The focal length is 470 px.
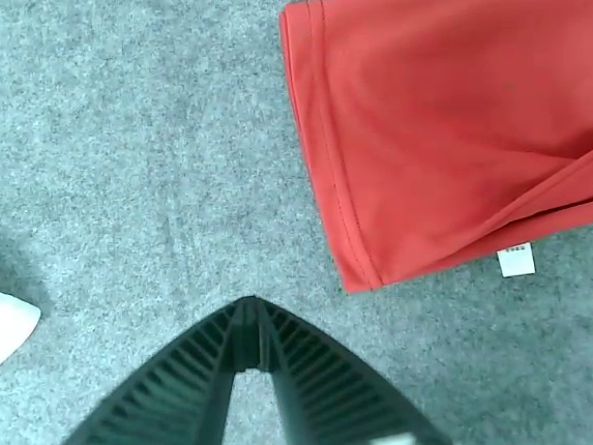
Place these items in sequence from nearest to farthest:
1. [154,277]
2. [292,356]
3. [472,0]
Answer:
[292,356] < [472,0] < [154,277]

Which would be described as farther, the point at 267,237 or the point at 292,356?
the point at 267,237

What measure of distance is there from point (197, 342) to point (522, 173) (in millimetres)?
190

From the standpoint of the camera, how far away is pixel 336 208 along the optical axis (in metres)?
0.240

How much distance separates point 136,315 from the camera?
0.844ft

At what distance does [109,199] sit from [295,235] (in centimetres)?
10.4

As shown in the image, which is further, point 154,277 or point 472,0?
point 154,277

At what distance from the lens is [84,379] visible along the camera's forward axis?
26.2 cm

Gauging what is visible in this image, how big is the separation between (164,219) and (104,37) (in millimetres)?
101

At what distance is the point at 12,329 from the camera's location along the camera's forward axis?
24.4 centimetres

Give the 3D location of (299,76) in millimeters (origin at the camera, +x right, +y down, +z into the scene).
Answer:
(2, -74, 236)

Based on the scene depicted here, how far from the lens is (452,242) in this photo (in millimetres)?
234

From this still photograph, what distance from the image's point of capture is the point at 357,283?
0.241m

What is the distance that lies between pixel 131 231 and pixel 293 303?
0.097m

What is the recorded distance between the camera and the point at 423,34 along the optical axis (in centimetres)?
22.9

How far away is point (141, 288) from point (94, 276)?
2.7cm

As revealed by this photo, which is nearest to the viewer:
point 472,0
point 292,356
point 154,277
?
point 292,356

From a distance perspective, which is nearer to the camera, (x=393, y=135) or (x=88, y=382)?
(x=393, y=135)

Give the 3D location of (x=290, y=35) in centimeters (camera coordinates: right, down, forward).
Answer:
(-0.3, -9.3, 23.4)

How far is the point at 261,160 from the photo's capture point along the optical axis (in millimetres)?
247

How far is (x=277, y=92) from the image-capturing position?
0.244 m

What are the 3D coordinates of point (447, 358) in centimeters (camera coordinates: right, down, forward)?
(8.0, 7.2, 25.0)

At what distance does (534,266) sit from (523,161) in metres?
0.054
